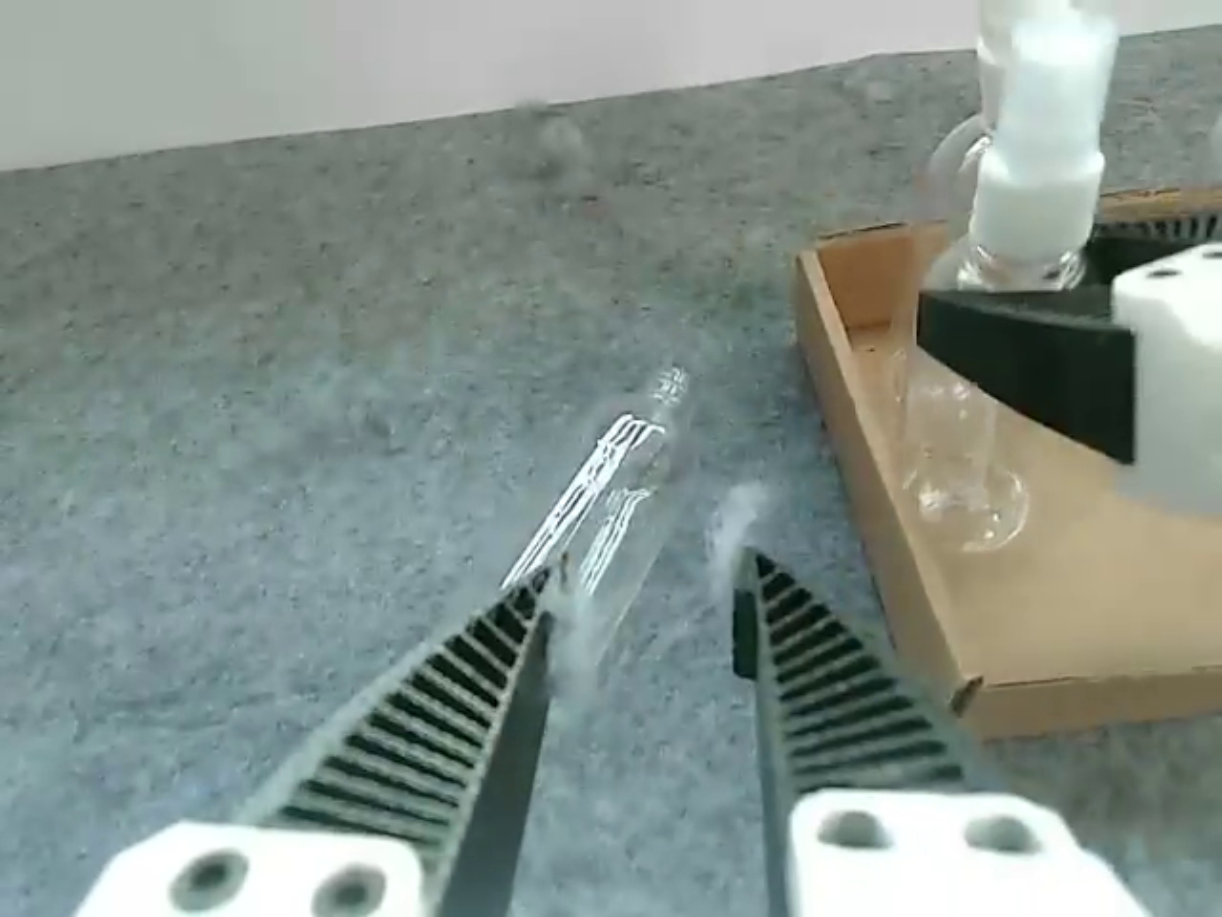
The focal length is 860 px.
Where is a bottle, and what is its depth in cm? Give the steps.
Pixel: (613, 514)
Edge pixels: (552, 491), (661, 546)
Apparent size = sqrt((661 - 552)^2 + (546 - 491)^2) = 122 px
Actual size ≈ 4.1 cm
Depth = focal length * actual size / apparent size = 860 * 4.1 / 122 = 28.9 cm
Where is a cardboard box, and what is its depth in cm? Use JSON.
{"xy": [1083, 625], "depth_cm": 23.8}
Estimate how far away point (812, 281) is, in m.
0.273
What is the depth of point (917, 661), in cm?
22.1
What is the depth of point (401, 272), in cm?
35.7
